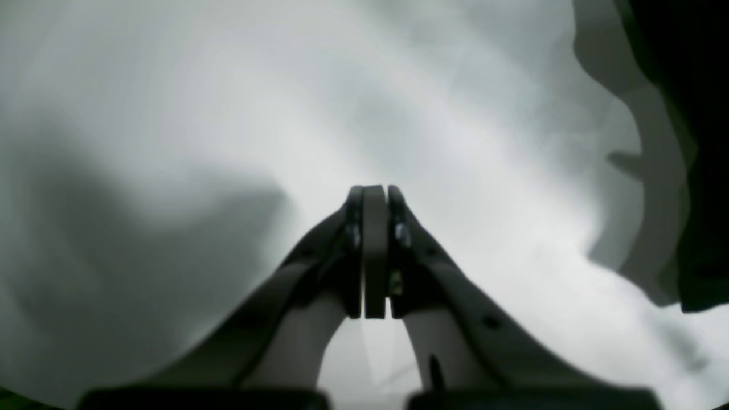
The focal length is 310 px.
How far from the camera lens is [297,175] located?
0.19m

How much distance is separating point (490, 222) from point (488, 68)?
0.09 m

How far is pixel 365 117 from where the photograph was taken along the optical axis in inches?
7.29

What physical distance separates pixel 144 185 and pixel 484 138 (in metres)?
0.21

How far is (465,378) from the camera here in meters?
0.06

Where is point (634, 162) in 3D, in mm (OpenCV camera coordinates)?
(147, -25, 170)

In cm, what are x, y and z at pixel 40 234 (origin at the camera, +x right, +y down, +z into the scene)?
(-22.6, 1.8, 20.7)

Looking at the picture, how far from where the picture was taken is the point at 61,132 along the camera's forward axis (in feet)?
0.68

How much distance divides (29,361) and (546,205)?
13.76 inches

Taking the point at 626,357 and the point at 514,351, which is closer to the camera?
the point at 514,351

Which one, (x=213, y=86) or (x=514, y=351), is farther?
(x=213, y=86)

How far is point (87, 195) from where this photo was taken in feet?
0.67

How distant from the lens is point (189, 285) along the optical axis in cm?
19.4

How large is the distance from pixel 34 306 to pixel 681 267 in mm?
404

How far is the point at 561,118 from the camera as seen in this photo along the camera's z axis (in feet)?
0.57

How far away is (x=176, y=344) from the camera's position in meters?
0.20

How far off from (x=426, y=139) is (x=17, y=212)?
28.3cm

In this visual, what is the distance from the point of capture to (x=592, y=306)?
6.78 inches

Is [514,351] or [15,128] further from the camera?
[15,128]

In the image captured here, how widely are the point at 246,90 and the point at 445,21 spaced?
0.13 m

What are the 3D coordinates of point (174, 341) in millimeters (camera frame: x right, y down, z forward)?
(-124, 85, 195)
